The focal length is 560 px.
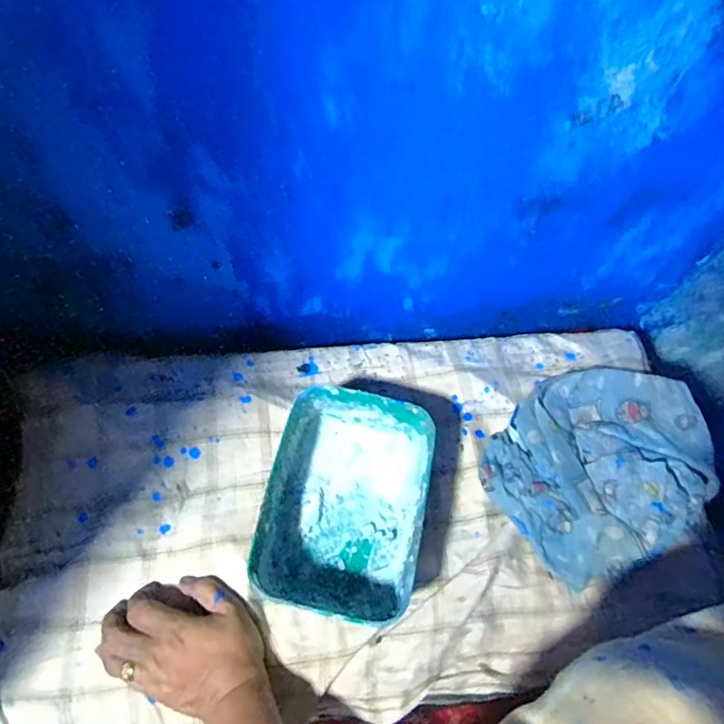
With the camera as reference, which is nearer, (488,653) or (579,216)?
(488,653)

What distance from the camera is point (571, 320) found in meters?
0.807

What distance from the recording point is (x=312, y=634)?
0.521 metres

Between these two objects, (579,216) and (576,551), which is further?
(579,216)

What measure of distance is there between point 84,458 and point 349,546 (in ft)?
0.931

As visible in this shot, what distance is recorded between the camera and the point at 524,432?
0.579m

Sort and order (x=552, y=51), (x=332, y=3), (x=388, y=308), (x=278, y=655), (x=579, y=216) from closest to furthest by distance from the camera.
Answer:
1. (x=332, y=3)
2. (x=552, y=51)
3. (x=278, y=655)
4. (x=579, y=216)
5. (x=388, y=308)

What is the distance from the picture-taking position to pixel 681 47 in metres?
0.446

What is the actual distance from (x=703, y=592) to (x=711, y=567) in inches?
1.13

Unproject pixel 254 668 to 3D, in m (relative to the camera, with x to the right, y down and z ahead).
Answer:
(-0.092, 0.262, 0.483)

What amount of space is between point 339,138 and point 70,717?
0.557 metres

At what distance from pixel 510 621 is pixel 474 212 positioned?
0.411 meters

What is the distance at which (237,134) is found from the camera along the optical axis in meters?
0.478

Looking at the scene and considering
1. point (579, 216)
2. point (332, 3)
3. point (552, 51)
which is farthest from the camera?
point (579, 216)

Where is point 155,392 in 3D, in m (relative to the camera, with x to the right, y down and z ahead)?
(-0.224, 0.034, 0.612)

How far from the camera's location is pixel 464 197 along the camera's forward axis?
57.3 centimetres

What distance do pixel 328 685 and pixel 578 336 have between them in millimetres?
477

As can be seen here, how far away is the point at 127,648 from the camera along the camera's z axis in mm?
468

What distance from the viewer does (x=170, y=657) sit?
472 mm

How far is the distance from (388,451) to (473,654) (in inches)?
8.13

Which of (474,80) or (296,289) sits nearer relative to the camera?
(474,80)

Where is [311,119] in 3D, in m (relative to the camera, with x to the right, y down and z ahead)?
(-0.042, -0.202, 0.470)

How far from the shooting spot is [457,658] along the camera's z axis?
528 mm
